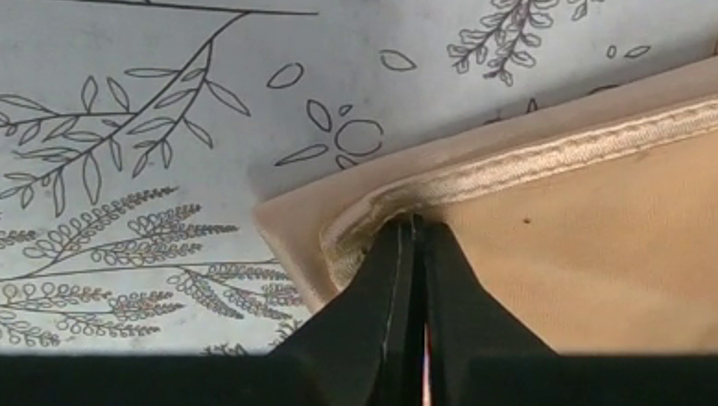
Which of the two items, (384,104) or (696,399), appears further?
(384,104)

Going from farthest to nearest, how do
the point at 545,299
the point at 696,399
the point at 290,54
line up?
the point at 545,299 > the point at 290,54 > the point at 696,399

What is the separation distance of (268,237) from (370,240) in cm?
1.8

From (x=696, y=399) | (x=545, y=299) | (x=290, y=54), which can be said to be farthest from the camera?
(x=545, y=299)

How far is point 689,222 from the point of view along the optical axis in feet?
0.512

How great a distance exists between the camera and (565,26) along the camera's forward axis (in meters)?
0.128

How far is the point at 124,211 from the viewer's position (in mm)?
140

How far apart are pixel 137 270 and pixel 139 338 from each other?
1.8 cm

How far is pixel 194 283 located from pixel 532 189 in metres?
0.065

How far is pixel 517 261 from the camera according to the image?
6.19 inches

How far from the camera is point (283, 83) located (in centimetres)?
12.8

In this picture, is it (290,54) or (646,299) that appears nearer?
(290,54)

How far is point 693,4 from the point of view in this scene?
12.8 cm

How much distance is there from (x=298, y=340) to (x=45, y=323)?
82mm

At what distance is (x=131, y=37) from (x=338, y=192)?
44 mm

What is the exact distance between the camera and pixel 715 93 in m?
0.133

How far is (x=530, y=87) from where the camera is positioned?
0.135 meters

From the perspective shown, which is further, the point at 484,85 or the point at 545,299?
the point at 545,299

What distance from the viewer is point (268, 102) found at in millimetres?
130

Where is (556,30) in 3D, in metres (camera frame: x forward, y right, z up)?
(0.128, 0.033, 0.029)

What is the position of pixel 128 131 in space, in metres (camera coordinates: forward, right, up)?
(0.130, -0.036, 0.012)

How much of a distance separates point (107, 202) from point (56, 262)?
1.7 cm

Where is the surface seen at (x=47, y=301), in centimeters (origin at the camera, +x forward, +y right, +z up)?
(15.2, -5.6, -1.7)
